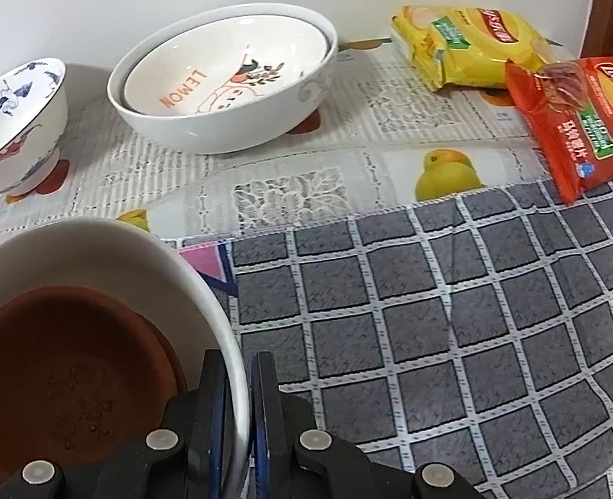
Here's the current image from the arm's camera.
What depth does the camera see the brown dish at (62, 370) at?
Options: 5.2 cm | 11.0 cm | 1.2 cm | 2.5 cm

11.0 cm

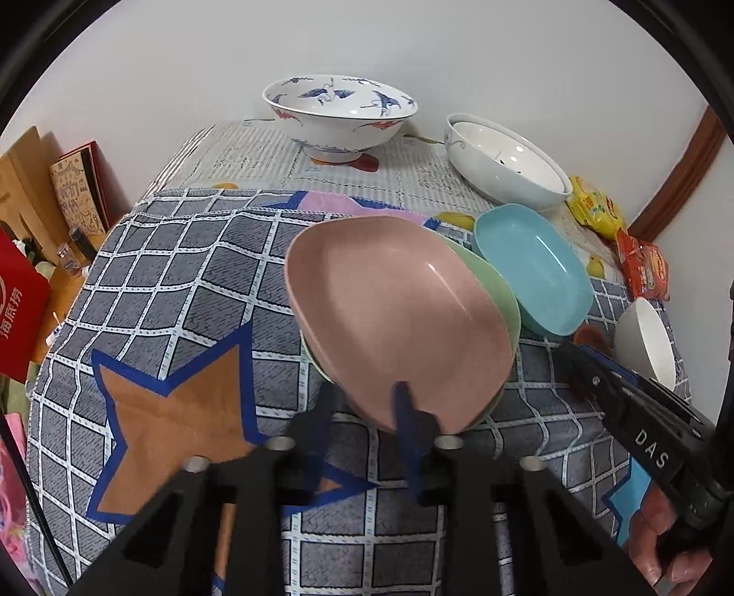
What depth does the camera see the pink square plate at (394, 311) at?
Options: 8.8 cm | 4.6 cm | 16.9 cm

16.9 cm

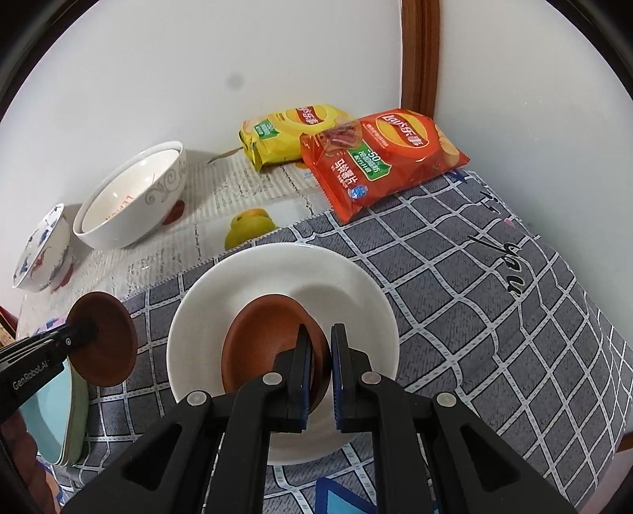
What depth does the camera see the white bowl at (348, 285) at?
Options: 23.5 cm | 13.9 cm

13.9 cm

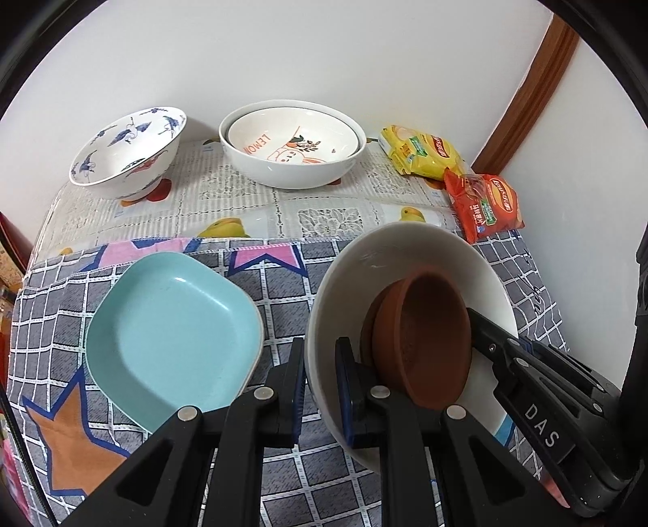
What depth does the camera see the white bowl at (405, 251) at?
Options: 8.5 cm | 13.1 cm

13.1 cm

